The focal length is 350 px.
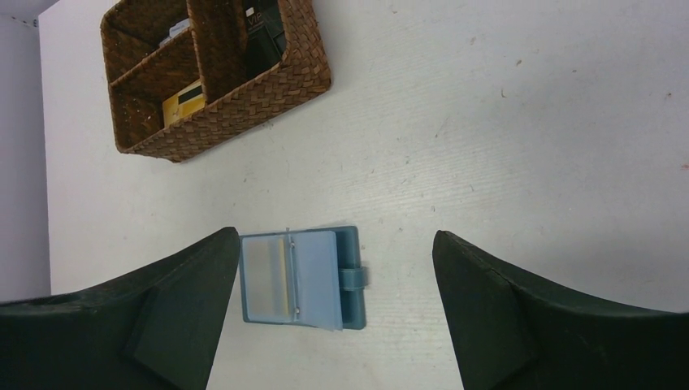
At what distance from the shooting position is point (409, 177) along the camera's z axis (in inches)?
13.43

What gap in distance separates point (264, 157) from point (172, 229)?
0.184 metres

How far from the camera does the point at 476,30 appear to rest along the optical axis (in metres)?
0.318

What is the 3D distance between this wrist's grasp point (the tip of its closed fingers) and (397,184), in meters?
0.207

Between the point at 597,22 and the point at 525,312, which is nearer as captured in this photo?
the point at 525,312

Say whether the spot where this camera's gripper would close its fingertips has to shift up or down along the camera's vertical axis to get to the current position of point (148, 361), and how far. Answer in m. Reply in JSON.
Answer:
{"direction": "down", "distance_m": 0.019}

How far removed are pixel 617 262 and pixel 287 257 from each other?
0.298m

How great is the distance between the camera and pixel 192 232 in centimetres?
47.1

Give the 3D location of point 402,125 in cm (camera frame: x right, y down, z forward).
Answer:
(6.0, -6.7, 34.6)

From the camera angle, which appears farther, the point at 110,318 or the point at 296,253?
the point at 296,253

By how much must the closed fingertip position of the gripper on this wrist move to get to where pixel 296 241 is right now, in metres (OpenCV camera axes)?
(-0.047, 0.033, 0.236)

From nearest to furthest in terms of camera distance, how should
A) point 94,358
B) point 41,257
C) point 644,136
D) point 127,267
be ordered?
point 94,358
point 644,136
point 127,267
point 41,257

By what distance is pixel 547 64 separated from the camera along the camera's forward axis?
0.956ft

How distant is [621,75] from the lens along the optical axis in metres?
0.268

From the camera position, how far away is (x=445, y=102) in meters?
0.328

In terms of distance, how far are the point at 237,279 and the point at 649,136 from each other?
0.424m

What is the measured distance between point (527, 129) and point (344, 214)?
18.8 centimetres

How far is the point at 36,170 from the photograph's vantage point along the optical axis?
0.672 m

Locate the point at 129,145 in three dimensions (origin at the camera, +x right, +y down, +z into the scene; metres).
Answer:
(-0.260, -0.059, 0.428)

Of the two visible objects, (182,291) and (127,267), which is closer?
(182,291)

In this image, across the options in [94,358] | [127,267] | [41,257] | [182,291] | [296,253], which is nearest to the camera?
[94,358]

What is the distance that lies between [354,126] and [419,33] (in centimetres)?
10.9

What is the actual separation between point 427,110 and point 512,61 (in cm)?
8.1

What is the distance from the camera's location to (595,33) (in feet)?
0.909

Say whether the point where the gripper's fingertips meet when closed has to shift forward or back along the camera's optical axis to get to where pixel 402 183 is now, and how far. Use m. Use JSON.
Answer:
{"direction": "forward", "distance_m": 0.194}

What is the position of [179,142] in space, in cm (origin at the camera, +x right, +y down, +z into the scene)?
(-19.3, -6.2, 41.9)

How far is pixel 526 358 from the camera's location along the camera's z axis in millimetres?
76
